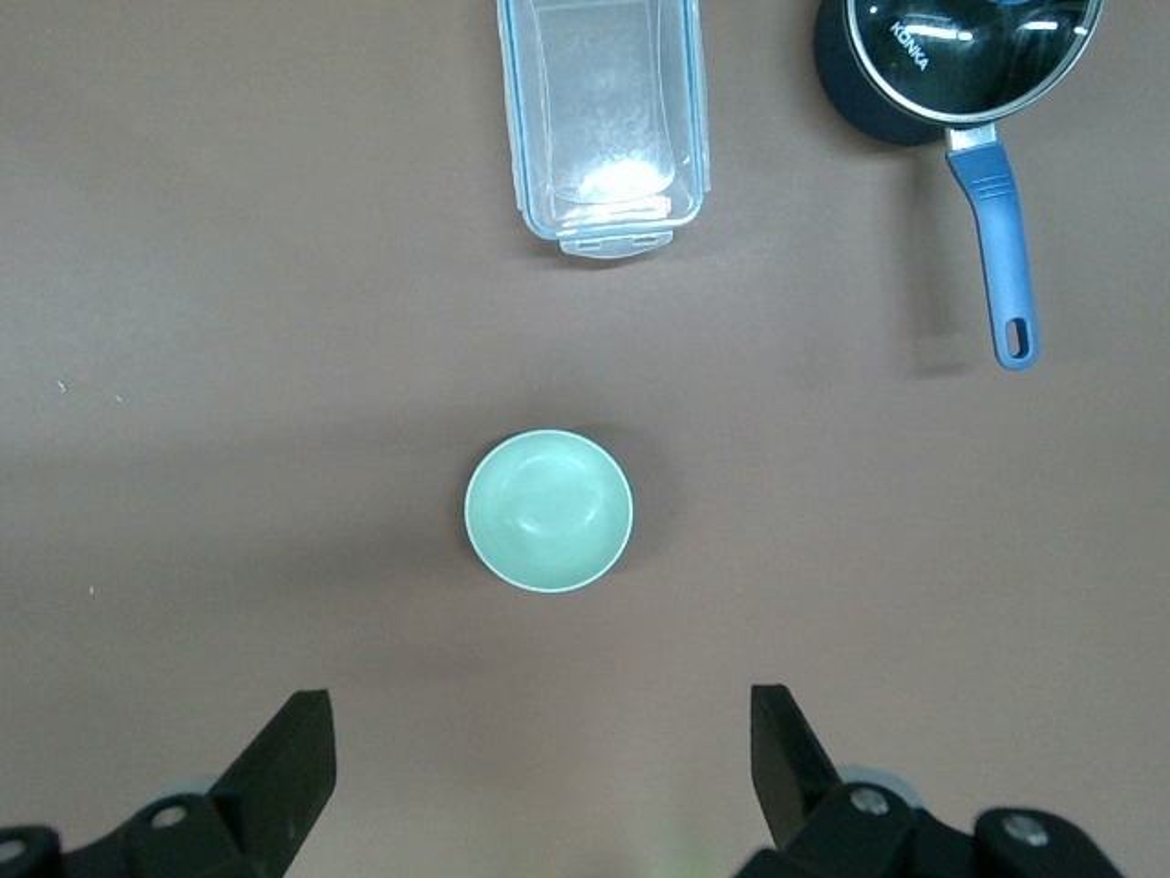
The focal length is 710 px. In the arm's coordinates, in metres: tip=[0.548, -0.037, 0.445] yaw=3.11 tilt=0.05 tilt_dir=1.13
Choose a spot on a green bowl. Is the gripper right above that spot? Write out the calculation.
Green bowl: pixel (549, 511)
Where the gripper would land: (582, 427)
Error right in the image ≈ -0.029 m
Error up in the image ≈ -0.071 m
Image right, in the arm's axes = (cos(yaw), sin(yaw)) = (cos(3.11), sin(3.11)) = (-1.000, 0.032)
Image up, in the arm's axes = (-sin(yaw), cos(yaw)) = (-0.032, -1.000)
Move = error right × image right + error up × image up = -0.029 × (-1.000, 0.032) + (-0.071) × (-0.032, -1.000) = (0.031, 0.070) m
Goal = tip + move = (0.548, -0.037) + (0.031, 0.070) = (0.579, 0.033) m
Distance to move = √(0.031² + 0.070²) = 0.077 m
Lined up (within 0.02 m)? 0.077 ≥ 0.02, so no
